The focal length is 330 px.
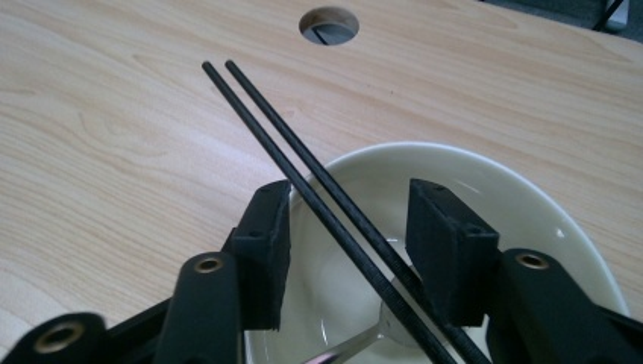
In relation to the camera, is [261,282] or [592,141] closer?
[261,282]

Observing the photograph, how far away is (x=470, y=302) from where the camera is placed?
74 millimetres

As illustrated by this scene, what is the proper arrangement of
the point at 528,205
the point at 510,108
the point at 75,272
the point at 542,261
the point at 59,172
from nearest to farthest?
the point at 542,261 < the point at 528,205 < the point at 75,272 < the point at 59,172 < the point at 510,108

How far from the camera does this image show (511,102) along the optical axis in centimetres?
23.4

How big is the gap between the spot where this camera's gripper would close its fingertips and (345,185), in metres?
0.03

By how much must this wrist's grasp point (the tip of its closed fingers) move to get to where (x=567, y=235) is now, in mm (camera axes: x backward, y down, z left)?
(-4, 13, -79)

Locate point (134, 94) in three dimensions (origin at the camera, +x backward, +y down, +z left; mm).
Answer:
(-239, -63, 136)

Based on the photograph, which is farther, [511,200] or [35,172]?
[35,172]

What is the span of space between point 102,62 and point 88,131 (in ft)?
0.22

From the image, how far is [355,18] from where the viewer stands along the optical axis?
0.28m

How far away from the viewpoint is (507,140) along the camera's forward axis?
0.22m

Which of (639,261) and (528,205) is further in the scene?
(639,261)

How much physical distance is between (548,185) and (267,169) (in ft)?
0.57

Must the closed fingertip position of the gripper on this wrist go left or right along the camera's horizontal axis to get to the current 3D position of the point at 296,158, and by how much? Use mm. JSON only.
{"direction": "left", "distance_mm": 25}

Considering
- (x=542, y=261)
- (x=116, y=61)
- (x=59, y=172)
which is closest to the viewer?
(x=542, y=261)

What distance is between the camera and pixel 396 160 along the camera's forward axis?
0.447ft

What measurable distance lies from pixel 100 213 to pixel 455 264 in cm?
20.3

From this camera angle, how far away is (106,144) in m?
0.22

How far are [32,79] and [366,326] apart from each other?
294 millimetres

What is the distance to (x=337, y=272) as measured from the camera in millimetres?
170

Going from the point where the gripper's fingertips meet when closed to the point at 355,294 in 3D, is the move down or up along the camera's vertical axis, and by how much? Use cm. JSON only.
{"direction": "down", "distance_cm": 5.1}

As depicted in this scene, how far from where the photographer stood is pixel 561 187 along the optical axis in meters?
0.20

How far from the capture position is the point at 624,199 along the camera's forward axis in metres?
0.20

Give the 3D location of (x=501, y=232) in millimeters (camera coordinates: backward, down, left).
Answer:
(-137, 21, -75)

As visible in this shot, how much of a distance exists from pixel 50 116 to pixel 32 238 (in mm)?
93

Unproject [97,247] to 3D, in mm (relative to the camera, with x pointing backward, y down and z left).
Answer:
(-186, 38, 127)

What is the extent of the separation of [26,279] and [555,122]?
13.33 inches
